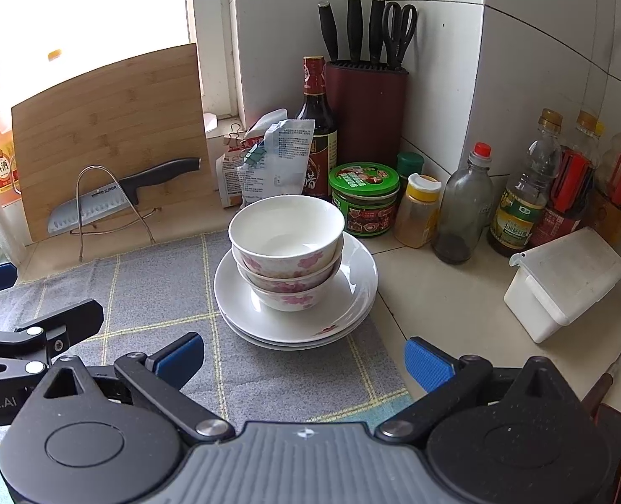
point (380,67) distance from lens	40.7 cm
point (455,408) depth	6.5 cm
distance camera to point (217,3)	41.6 cm
